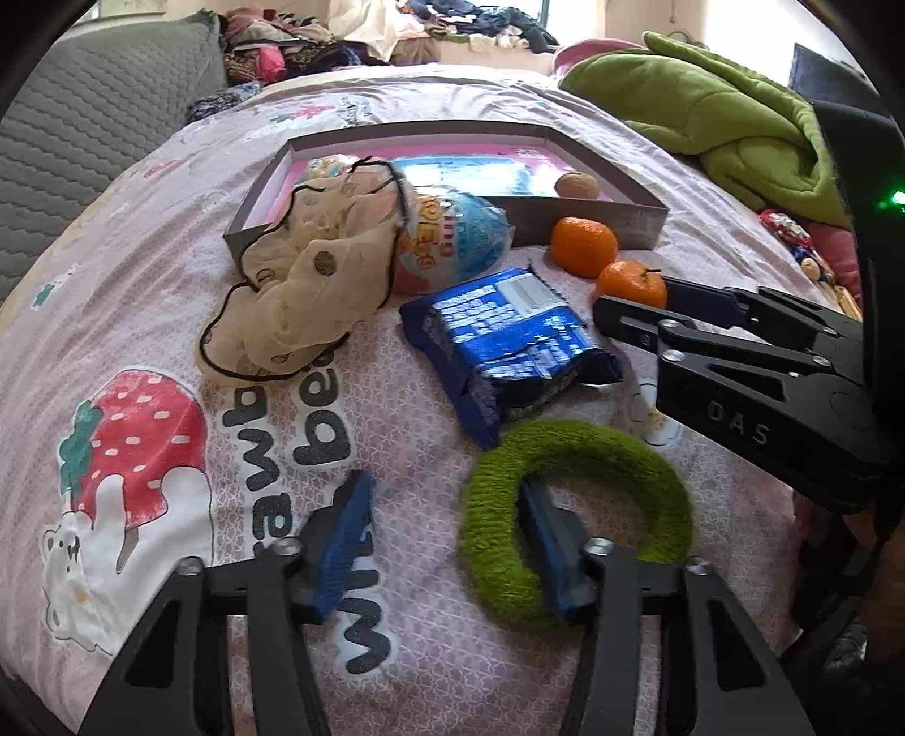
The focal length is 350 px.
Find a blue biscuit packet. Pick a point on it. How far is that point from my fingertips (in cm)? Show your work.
Where the fingertips would meet: pixel (446, 479), depth ≈ 13.1 cm
Blue biscuit packet: pixel (501, 338), depth ≈ 11.8 cm
Forward = object depth - fingertip depth = 11.8 - 13.1 = -1.3 cm
Right of the fingertips ≈ 1.9 cm
Down from the fingertips ≈ -5.2 cm
Straight-line distance = √(forward² + right² + down²) = √((-1.3)² + 1.9² + (-5.2)²) = 5.7 cm
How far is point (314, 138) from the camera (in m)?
0.283
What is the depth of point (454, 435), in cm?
12.4
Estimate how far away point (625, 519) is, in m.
0.109
